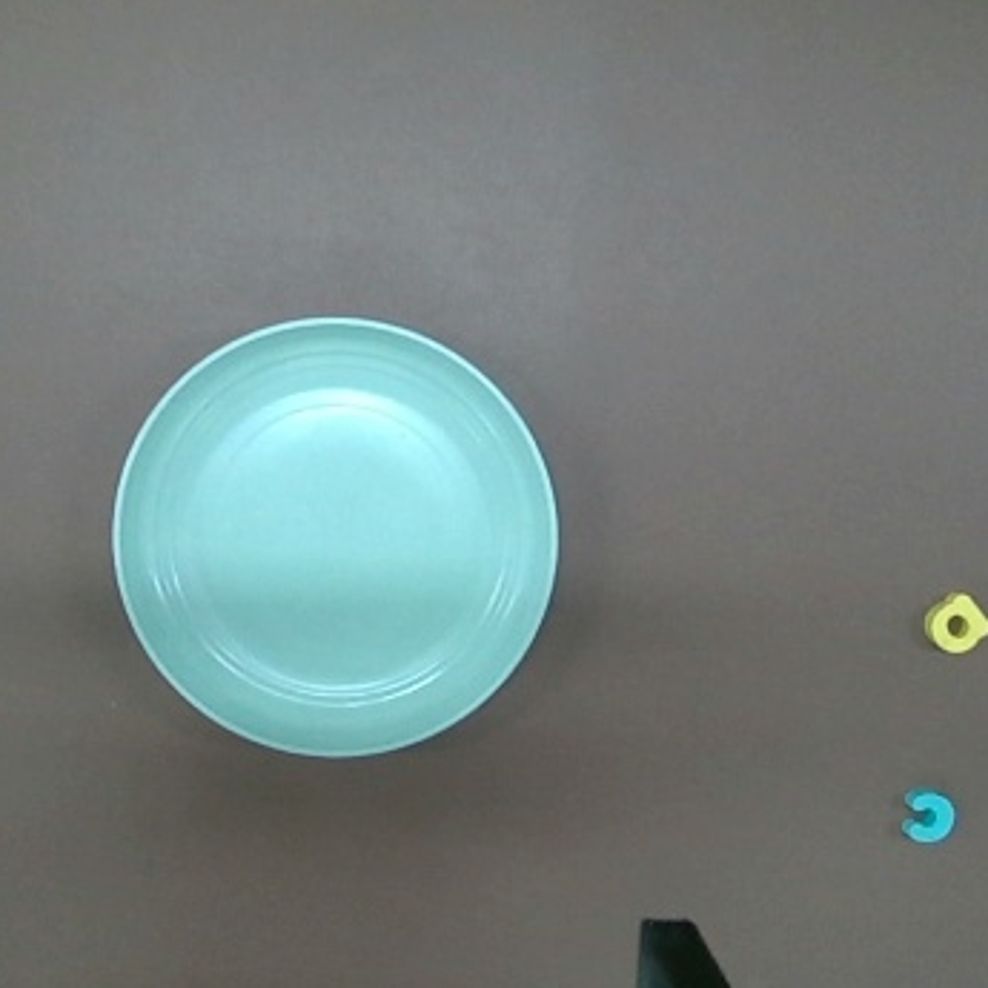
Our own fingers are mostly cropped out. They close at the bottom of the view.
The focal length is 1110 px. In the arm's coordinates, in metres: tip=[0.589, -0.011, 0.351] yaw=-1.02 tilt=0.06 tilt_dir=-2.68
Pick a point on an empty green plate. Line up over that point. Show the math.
Empty green plate: pixel (339, 539)
Spot straight below the gripper: (366, 545)
Gap right in the image ≈ -0.014 m
Gap up in the image ≈ 0.003 m
Image right, in the arm's axes = (cos(yaw), sin(yaw)) = (cos(-1.02), sin(-1.02)) = (0.523, -0.852)
Image up, in the arm's axes = (-sin(yaw), cos(yaw)) = (0.852, 0.523)
Move = gap right × image right + gap up × image up = -0.014 × (0.523, -0.852) + 0.003 × (0.852, 0.523) = (-0.005, 0.013) m
New position = tip + move = (0.589, -0.011) + (-0.005, 0.013) = (0.584, 0.002) m
Distance to move = √((-0.005)² + 0.013²) = 0.014 m
Lined up to begin with (within 0.02 m)? 0.014 < 0.02, so yes
